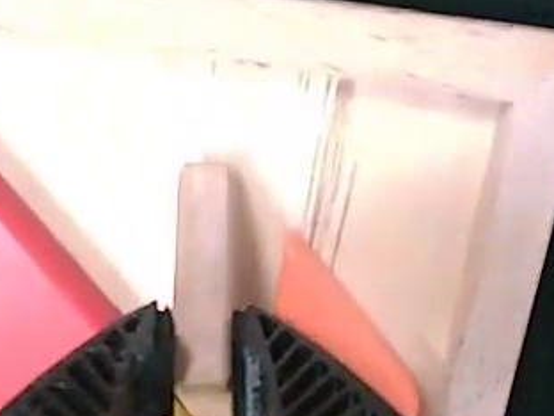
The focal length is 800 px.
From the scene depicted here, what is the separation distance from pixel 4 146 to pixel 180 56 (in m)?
0.033

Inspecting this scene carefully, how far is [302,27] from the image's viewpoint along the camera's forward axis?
12.1cm

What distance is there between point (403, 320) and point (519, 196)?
2.8 centimetres

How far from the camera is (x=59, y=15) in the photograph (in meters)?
0.123

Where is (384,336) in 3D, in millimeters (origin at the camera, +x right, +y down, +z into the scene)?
(18, 22, 136)

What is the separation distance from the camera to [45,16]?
4.84 inches

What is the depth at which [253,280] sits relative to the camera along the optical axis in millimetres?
135

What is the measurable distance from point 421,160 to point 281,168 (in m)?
0.022

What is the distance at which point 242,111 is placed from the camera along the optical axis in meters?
0.126

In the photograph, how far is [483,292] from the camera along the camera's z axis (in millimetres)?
129

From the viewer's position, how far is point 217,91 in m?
0.126

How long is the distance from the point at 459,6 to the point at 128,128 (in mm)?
54

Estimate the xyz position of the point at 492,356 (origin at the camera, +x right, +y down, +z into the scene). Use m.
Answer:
(0.035, 0.024, 0.132)

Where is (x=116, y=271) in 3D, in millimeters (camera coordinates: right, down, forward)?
(-27, 11, 136)

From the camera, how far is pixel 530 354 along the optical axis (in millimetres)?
137

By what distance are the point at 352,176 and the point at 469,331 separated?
0.031m

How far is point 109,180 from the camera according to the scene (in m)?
0.131

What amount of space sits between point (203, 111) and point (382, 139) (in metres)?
0.028
